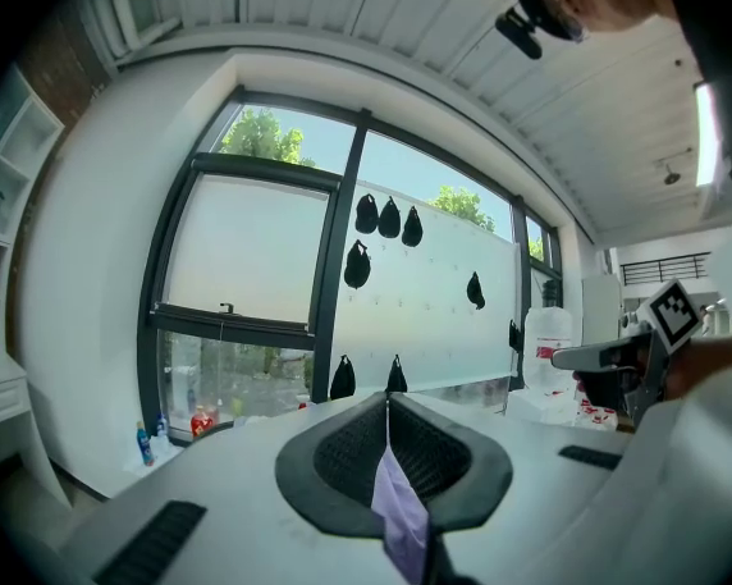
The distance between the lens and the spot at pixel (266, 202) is 0.928 m.
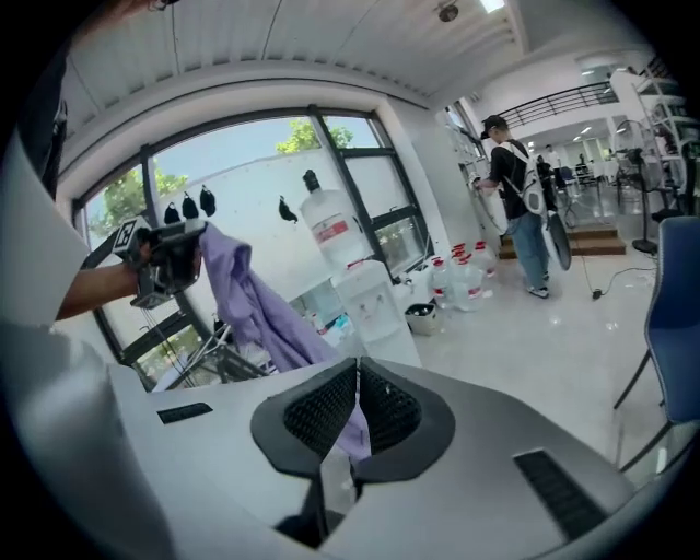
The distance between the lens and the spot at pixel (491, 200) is 1.830 m.
